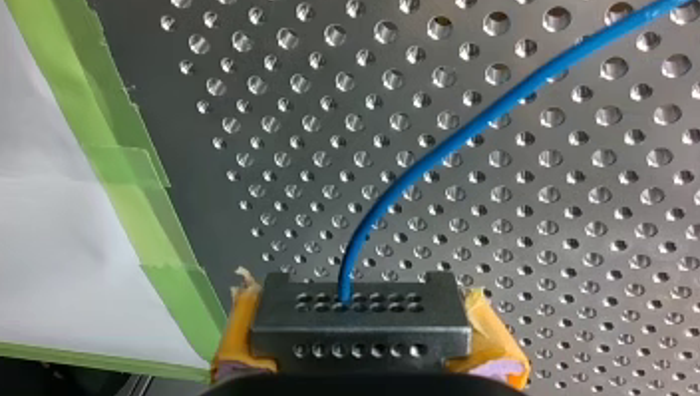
Hey, which is nearer the camera, the perforated table seen at (623, 269) or the spot at pixel (86, 349)? The perforated table seen at (623, 269)
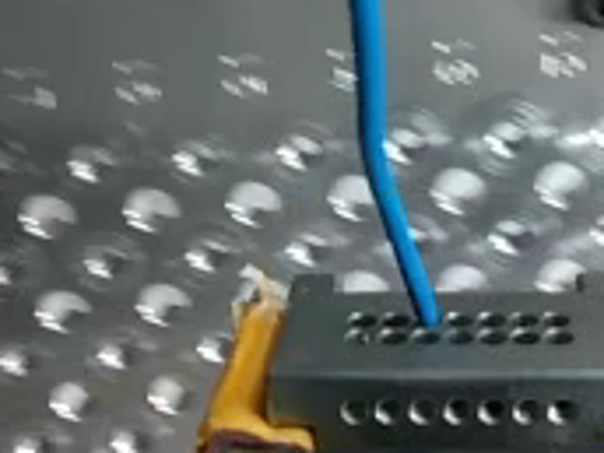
Hey, which is nearer the camera, the spot at pixel (433, 79) or the black perforated block seen at (465, 356)? The black perforated block seen at (465, 356)
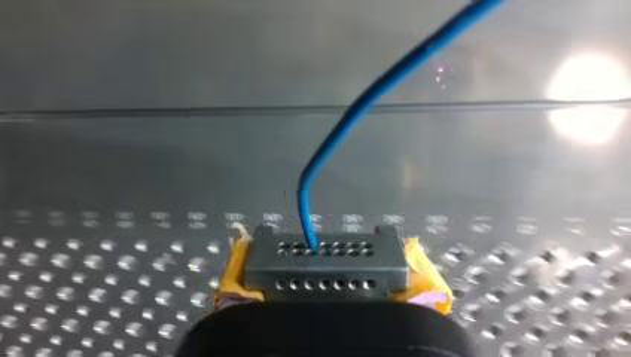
Hey, which is nearer the camera, the spot at pixel (253, 287) or the table seen at (112, 246)? The spot at pixel (253, 287)
